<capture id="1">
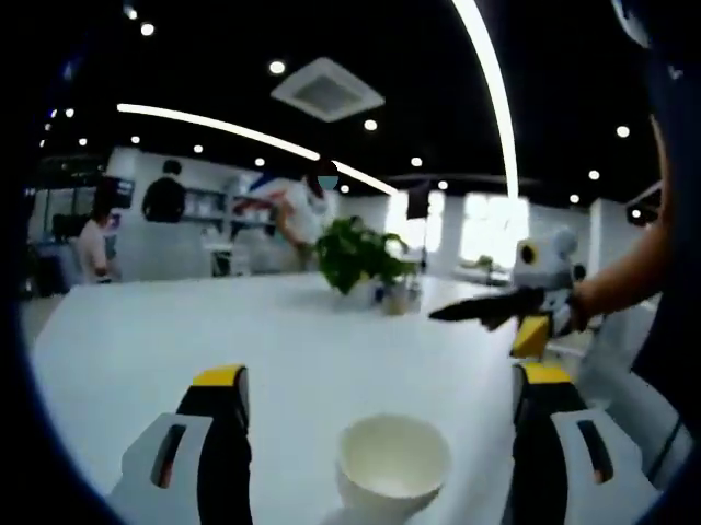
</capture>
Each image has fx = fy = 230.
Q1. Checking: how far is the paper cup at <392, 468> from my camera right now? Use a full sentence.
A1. The photo places the paper cup at <392, 468> at a depth of 104mm.

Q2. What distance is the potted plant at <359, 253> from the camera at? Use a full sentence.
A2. The distance from the camera to the potted plant at <359, 253> is 732mm.

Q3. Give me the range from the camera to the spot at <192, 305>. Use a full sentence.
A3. The spot at <192, 305> sits 548mm from the camera.

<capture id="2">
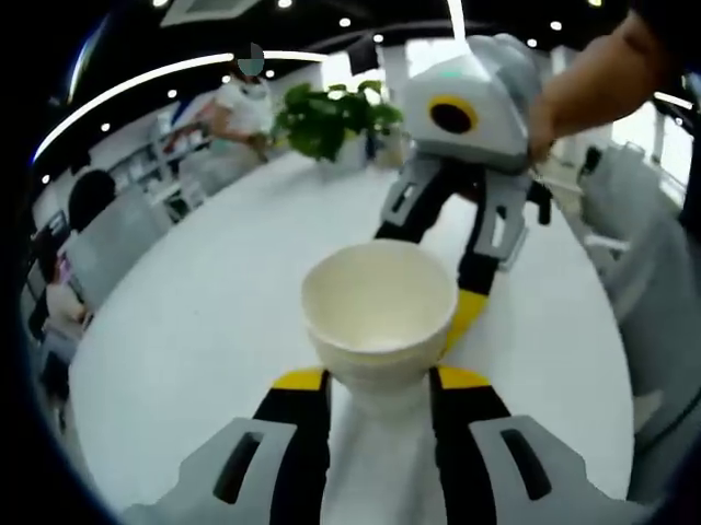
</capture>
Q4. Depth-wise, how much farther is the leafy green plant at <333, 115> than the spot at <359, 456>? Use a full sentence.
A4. Seen from the camera, the leafy green plant at <333, 115> lies further off than the spot at <359, 456> by about 323mm.

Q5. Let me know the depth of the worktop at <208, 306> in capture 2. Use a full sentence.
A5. The scene depth at the worktop at <208, 306> in capture 2 is 293mm.

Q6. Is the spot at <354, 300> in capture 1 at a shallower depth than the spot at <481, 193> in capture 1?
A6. Yes

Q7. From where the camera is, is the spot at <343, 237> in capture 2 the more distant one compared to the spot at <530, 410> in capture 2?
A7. Yes

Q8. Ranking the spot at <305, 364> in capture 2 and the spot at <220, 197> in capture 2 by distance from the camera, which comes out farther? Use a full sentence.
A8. Checking the spot at <305, 364> in capture 2 against the spot at <220, 197> in capture 2, the farther from the camera turns out to be the spot at <220, 197> in capture 2.

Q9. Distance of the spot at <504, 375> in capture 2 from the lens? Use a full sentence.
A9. The distance between the lens and the spot at <504, 375> in capture 2 is 175mm.

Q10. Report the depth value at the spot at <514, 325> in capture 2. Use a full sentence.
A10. The spot at <514, 325> in capture 2 appears at a camera distance of 212mm.

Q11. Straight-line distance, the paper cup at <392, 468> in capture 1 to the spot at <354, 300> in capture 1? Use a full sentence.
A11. The estimated distance from the spot at <354, 300> in capture 1 to the paper cup at <392, 468> in capture 1 is 736mm.

